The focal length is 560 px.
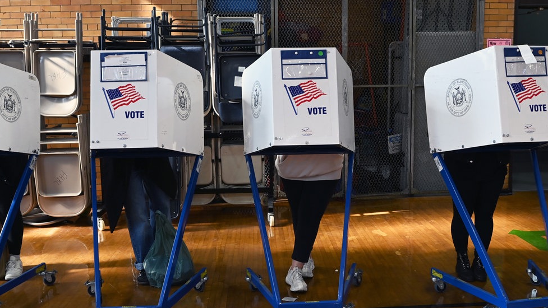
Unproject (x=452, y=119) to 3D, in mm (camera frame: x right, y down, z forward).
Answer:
(948, -183, 2912)

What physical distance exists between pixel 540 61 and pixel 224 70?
120 inches

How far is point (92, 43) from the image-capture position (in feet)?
17.5

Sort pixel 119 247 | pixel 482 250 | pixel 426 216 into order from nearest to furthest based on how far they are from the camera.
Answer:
pixel 482 250
pixel 119 247
pixel 426 216

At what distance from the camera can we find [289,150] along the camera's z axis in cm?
278

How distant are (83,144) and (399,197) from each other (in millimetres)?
3374

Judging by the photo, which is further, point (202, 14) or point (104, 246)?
point (202, 14)

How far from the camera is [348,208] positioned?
2943 millimetres

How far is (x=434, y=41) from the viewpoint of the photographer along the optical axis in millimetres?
6096

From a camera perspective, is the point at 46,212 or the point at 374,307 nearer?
the point at 374,307

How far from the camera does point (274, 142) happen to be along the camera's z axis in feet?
8.66

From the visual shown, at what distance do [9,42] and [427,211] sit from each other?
4.20 meters

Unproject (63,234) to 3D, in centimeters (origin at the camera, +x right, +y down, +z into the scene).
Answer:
(-183, 71, 496)

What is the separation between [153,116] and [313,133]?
755 mm

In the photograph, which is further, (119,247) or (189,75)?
(119,247)

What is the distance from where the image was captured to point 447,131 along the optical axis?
9.71 ft

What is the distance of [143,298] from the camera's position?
10.9ft

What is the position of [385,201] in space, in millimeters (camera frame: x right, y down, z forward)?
(1219, 526, 6032)

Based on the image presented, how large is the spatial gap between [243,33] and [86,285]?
279cm

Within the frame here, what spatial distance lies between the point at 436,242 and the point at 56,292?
2769mm

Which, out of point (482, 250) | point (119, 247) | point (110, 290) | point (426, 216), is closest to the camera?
point (482, 250)

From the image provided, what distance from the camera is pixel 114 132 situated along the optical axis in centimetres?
266

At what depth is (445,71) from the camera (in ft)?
9.70
